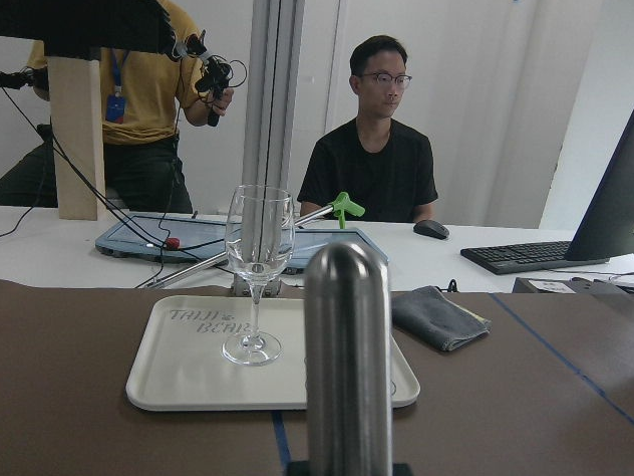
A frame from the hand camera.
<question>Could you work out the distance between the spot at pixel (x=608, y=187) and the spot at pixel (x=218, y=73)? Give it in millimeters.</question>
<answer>937 mm</answer>
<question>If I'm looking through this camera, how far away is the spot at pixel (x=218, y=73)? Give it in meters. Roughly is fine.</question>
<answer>1.22 m</answer>
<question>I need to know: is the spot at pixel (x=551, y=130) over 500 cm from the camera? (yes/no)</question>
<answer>no</answer>
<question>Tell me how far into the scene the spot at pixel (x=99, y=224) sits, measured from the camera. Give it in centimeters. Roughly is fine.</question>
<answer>120 cm</answer>
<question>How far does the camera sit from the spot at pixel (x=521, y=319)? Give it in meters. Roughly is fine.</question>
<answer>0.72 m</answer>
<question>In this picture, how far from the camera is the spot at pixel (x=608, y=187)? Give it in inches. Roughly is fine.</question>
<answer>33 in</answer>
